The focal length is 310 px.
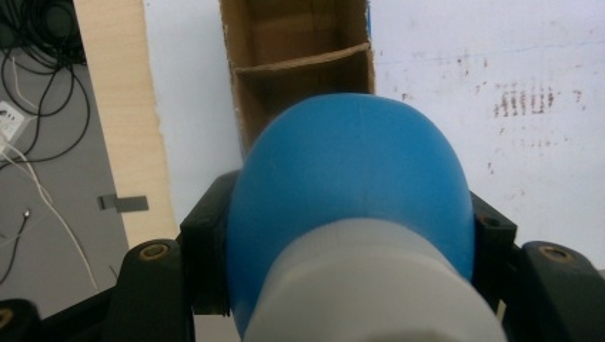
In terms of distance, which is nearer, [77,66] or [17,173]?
[77,66]

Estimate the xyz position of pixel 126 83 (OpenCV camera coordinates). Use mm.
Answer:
(-227, -114, 397)

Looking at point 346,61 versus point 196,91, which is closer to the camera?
point 346,61

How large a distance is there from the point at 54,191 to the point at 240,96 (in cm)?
130.1

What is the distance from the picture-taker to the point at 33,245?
3.971ft

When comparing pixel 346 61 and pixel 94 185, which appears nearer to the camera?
pixel 346 61

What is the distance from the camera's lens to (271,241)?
71mm

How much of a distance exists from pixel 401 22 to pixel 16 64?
1.330 m

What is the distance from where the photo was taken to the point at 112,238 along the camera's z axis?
1198mm

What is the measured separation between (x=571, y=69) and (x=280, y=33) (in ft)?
1.156

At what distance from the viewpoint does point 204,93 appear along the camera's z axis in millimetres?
389

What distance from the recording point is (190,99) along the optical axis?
15.37 inches

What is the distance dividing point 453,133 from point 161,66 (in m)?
0.373

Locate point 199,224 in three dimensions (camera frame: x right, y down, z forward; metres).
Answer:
(-0.026, 0.013, 0.077)

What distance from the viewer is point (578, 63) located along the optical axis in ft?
1.213

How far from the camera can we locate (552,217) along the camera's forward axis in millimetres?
409

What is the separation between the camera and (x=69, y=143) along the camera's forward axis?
1.123m
